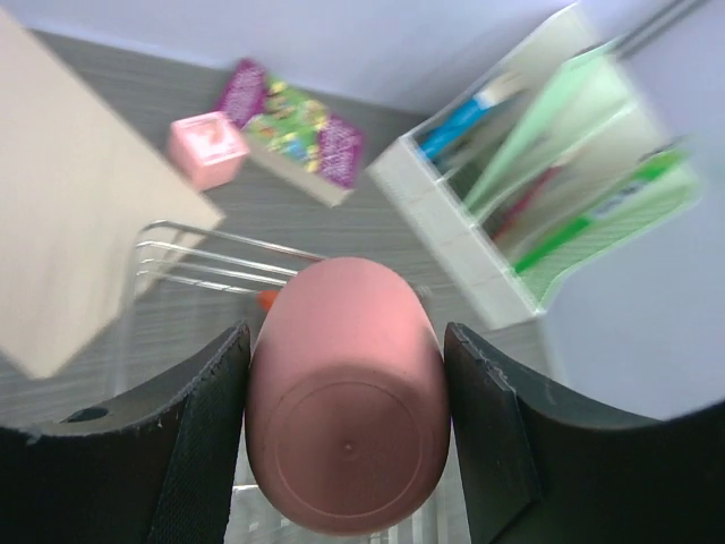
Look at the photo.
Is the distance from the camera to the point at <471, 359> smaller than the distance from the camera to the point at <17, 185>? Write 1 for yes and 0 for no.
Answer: 1
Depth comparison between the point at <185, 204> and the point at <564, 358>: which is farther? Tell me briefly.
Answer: It's the point at <564, 358>.
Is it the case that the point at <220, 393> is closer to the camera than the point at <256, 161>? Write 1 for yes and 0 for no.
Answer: 1
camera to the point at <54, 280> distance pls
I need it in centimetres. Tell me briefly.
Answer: Estimated at 40.5 centimetres.
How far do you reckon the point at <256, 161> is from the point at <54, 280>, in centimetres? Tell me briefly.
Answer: They're about 26.8 centimetres apart.
